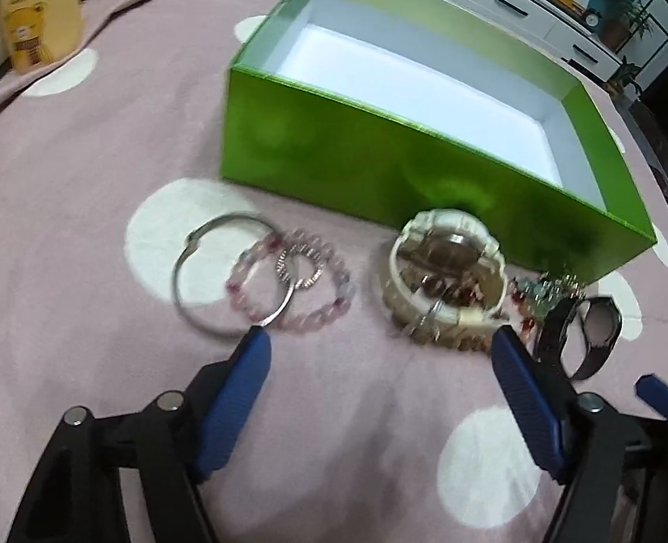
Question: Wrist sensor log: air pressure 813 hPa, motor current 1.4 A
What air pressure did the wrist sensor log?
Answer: 813 hPa

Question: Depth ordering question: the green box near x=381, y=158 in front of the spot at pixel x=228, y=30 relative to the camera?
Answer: Yep

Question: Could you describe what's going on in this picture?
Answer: An open green box with a white inside sits on a pinkish cloth with white spots. Bracelets and watches are laid out in front of it, and dark gripper fingers with blue pads reach in from the bottom. White drawers and some plants can be seen in the background.

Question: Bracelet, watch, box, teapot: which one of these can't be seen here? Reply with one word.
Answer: Teapot

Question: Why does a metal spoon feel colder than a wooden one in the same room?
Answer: Metal conducts heat away from your hand faster than wood does.

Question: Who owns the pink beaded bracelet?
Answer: The photo can't tell me that.

